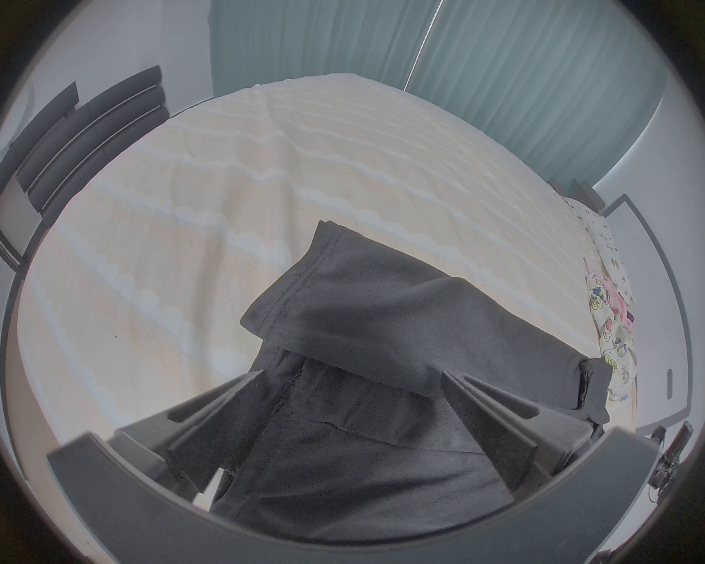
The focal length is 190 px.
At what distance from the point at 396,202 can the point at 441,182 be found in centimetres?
11.2

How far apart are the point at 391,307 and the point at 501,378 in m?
0.118

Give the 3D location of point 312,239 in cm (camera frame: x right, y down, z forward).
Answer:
(-2.8, -3.0, 13.5)

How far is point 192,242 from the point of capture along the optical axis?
116mm

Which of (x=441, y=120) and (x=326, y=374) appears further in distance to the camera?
(x=441, y=120)

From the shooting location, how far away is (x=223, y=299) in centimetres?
10.6

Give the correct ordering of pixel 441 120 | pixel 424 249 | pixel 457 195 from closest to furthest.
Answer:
pixel 424 249, pixel 457 195, pixel 441 120

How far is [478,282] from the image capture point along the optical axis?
0.548ft

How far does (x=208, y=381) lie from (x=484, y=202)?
38.6 cm

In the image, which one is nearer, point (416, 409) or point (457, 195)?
point (416, 409)

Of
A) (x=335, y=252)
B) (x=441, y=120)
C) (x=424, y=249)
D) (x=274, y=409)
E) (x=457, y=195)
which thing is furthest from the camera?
(x=441, y=120)

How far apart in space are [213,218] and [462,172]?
14.88 inches

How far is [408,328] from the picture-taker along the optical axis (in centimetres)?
11.5

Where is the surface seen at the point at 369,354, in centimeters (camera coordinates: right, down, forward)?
(1.0, 3.9, 9.9)

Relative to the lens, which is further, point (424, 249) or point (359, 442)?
point (424, 249)

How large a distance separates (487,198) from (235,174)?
0.365 meters

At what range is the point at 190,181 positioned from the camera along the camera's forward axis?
0.142 m

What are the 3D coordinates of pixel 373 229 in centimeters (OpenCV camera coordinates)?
(1.9, -4.5, 16.2)

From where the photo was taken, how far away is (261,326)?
95 mm

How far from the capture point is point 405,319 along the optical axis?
117 millimetres

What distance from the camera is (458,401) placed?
2.86 inches

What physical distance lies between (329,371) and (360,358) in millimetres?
19

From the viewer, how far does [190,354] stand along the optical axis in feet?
0.283
